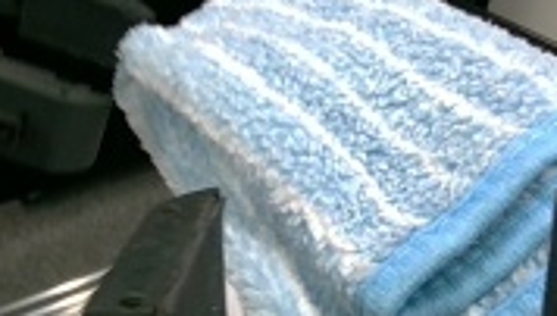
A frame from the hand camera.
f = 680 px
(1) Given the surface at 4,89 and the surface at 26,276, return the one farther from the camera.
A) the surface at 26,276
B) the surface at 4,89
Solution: A
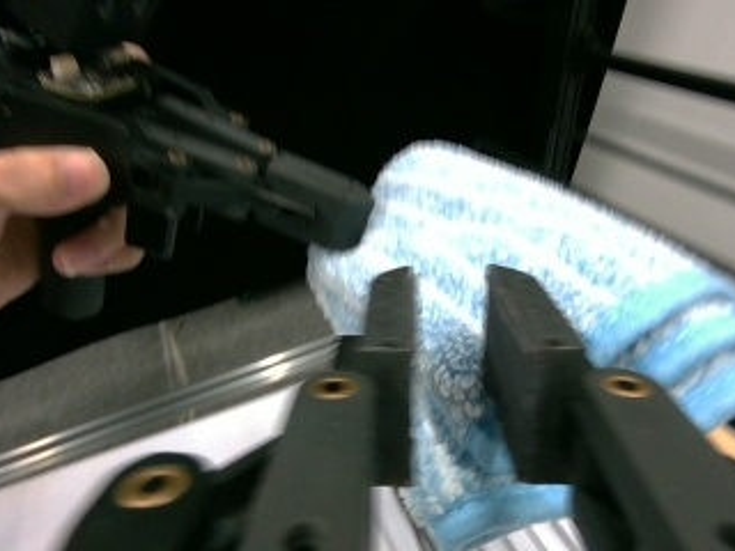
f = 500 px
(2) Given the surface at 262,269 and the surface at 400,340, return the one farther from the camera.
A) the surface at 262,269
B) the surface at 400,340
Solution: A
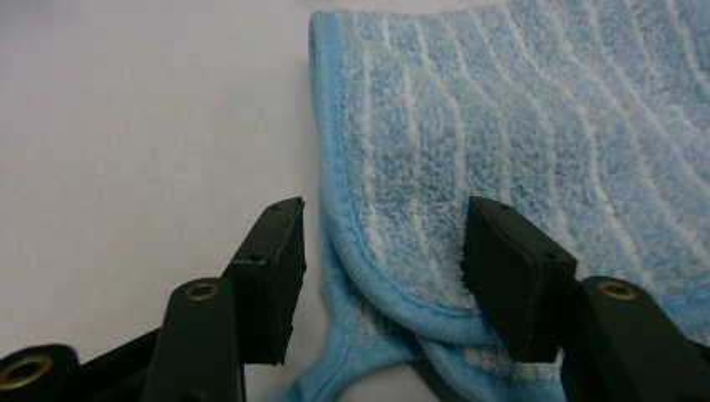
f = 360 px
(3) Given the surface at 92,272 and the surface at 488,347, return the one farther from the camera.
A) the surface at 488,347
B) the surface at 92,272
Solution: B
